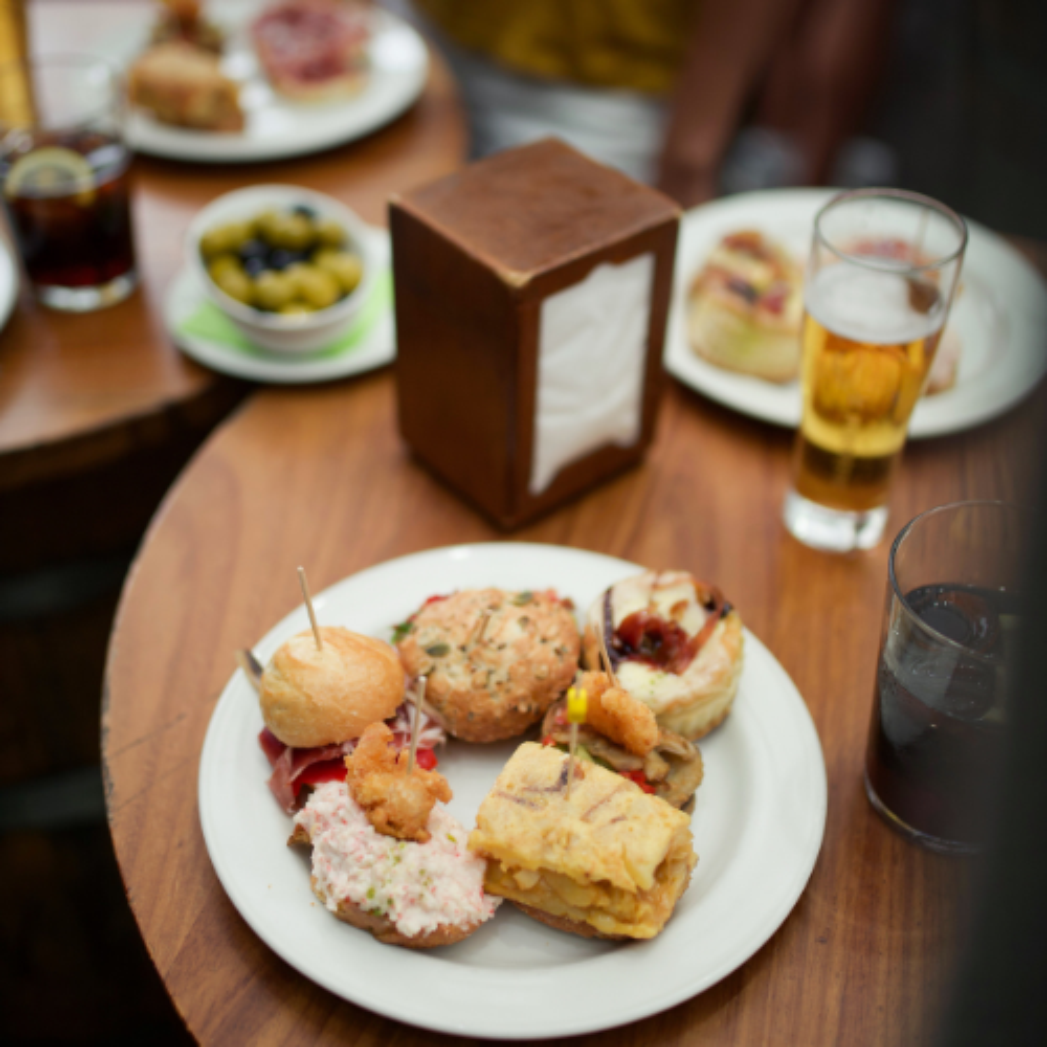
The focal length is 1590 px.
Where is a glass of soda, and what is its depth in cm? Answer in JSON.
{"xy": [945, 671], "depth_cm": 57.3}
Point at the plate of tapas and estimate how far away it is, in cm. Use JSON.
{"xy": [514, 788], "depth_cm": 58.1}
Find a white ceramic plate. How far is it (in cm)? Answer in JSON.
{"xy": [526, 951], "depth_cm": 58.2}
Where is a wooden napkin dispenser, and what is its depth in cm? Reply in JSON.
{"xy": [528, 323], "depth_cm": 68.4}
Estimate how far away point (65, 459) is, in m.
0.810
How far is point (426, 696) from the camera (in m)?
0.643
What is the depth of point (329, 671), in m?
0.615
